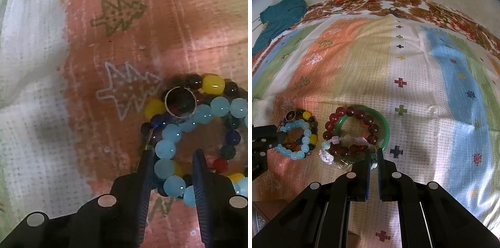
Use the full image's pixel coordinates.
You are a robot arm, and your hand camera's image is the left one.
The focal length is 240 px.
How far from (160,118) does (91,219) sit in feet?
0.249

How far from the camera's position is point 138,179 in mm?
96

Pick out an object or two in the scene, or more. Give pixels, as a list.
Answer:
- ring (180, 102)
- multicolour bead bracelet (212, 83)

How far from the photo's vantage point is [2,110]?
0.153 meters

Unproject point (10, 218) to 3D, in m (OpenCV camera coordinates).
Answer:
(-0.089, 0.072, 0.155)

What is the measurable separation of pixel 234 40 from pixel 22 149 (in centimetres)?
15.9

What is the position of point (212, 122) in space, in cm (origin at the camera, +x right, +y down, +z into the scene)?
(5.3, 0.0, 13.6)

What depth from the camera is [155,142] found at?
0.135m

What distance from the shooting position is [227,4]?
0.133m

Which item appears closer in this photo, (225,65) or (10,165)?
(225,65)

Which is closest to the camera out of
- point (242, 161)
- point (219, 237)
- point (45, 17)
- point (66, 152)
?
point (219, 237)

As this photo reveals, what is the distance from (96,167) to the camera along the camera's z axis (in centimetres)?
14.5

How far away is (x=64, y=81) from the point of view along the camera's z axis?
0.479 feet

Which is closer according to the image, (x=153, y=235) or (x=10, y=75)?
(x=153, y=235)

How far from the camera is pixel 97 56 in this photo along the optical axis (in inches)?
5.61

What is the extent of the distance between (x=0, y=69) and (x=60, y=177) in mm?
99

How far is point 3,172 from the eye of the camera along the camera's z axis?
15.7cm

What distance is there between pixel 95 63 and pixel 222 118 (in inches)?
3.37
